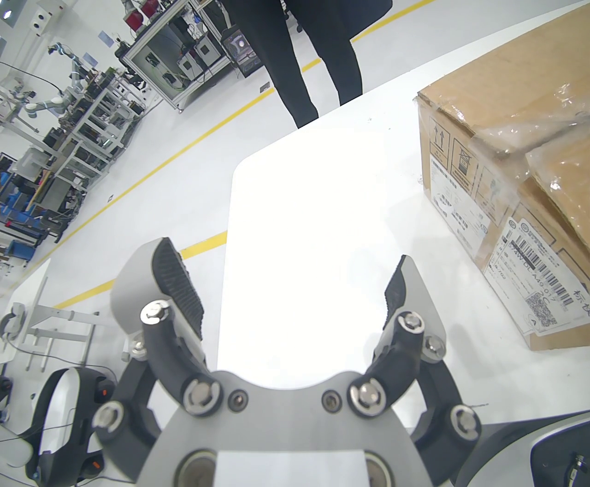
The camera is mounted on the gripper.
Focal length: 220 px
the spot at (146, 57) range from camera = 2.422 meters
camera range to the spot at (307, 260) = 0.383 meters
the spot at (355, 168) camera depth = 0.410 meters
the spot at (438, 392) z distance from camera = 0.068 meters
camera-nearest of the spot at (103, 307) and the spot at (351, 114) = the spot at (351, 114)
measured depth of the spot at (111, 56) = 4.172 meters
